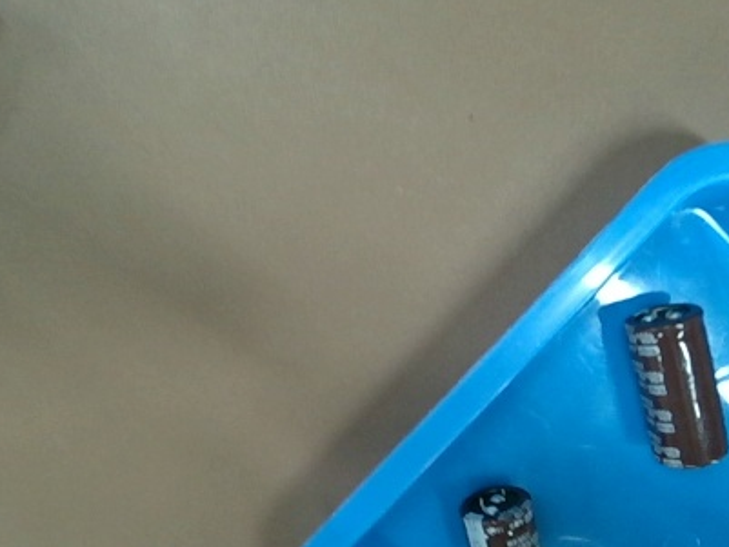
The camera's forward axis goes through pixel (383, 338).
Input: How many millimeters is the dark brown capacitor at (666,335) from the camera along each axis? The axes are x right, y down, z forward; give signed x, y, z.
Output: 107, -1, 267
